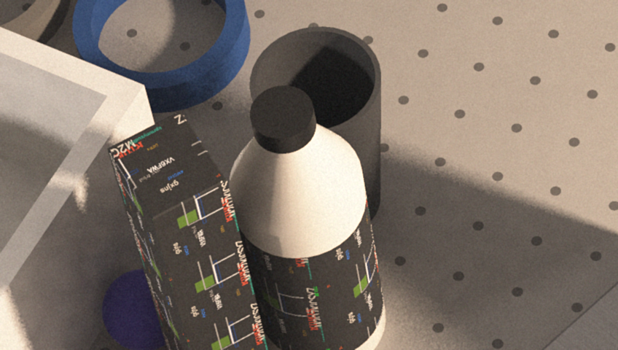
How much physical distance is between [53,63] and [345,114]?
0.526 ft

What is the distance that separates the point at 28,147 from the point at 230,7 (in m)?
0.14

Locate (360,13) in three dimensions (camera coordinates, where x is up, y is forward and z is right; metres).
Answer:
(0.090, 1.604, 0.029)

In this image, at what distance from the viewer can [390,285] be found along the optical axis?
1505 millimetres

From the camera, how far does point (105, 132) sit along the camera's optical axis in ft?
4.70

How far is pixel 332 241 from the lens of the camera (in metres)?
1.38

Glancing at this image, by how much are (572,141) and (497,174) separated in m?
0.04

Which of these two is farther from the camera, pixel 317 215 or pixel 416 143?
pixel 416 143

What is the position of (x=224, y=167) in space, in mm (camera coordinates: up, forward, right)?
(4, 1557, -46)

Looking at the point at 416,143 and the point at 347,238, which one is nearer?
the point at 347,238

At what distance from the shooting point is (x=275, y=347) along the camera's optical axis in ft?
4.85

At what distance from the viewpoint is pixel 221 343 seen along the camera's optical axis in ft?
4.60

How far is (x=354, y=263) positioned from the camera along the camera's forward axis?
140.9cm

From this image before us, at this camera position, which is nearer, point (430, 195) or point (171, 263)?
point (171, 263)

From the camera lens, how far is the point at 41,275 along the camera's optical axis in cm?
141.8

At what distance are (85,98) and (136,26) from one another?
164 millimetres

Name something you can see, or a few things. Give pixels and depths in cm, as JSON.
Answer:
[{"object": "bottle", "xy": [306, 230], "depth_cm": 136.6}]

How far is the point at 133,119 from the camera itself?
4.753 ft
